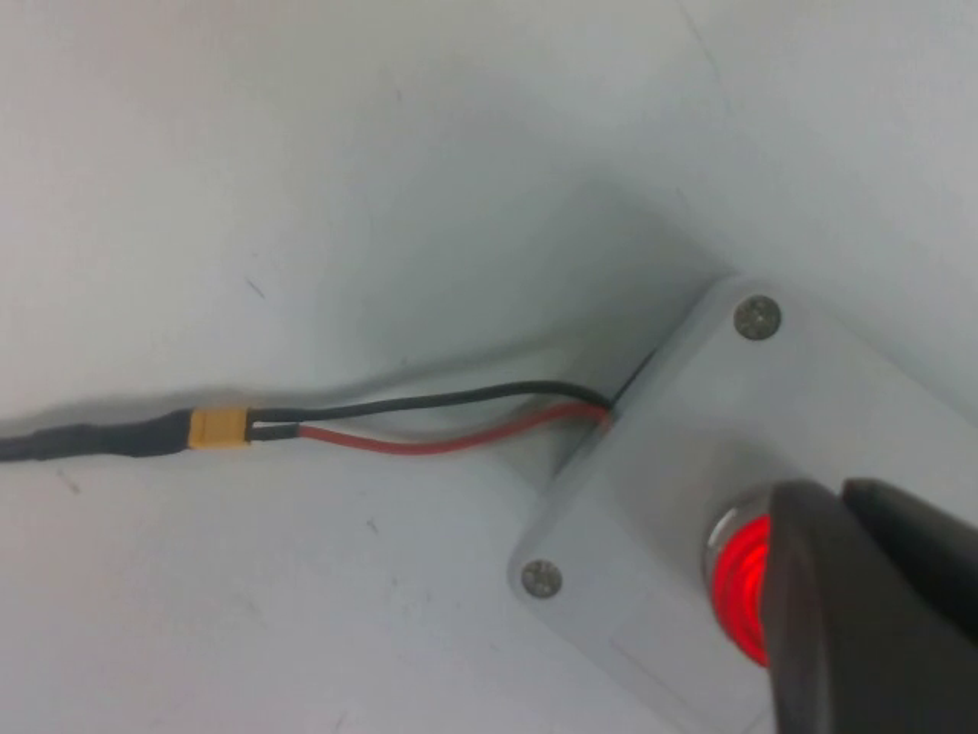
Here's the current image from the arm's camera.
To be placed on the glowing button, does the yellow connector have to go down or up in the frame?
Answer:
Down
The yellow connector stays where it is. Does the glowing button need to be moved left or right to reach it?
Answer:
Left
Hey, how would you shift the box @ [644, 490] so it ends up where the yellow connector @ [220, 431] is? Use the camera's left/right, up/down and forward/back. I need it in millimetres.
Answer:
98 mm to the left, 5 mm up, 86 mm forward
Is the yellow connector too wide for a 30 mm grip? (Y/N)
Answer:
N
